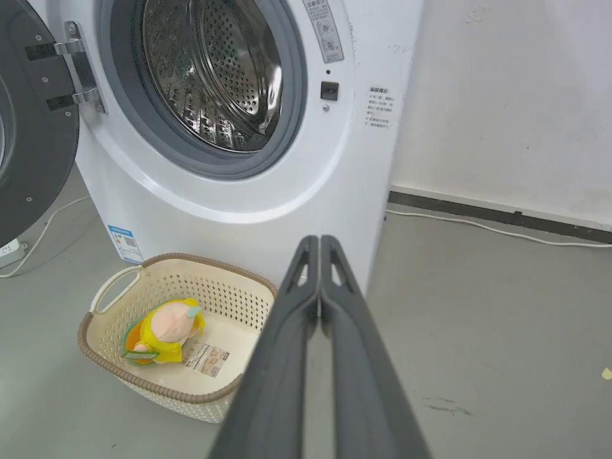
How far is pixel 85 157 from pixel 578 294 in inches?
45.39

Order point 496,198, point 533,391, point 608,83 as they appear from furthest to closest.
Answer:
point 496,198 > point 608,83 > point 533,391

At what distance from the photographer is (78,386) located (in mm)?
577

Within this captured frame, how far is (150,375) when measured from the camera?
1.879 ft

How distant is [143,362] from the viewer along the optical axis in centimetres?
57.5

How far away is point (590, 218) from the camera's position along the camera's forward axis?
2.845ft

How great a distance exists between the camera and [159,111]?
0.57m

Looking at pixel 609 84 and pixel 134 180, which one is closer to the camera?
pixel 134 180

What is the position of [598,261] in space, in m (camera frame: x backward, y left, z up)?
(-0.835, -0.816, -0.088)

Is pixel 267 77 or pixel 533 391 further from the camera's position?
pixel 267 77

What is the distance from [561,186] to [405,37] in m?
0.81

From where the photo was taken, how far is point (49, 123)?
48.2 cm

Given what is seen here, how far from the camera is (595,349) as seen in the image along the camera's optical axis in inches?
24.86

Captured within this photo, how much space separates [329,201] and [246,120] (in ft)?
1.53

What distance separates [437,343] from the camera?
2.150 ft

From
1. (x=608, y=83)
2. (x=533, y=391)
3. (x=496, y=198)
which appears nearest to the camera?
(x=533, y=391)

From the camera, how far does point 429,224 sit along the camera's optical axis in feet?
3.21

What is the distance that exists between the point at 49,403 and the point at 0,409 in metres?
0.09

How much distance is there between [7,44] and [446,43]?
33.24 inches

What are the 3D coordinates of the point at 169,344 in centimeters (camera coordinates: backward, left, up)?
(-52.9, 22.8, -19.2)

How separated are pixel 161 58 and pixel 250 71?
10.14 inches

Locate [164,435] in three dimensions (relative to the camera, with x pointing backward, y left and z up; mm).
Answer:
(-515, 233, -339)

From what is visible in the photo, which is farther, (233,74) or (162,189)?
(233,74)
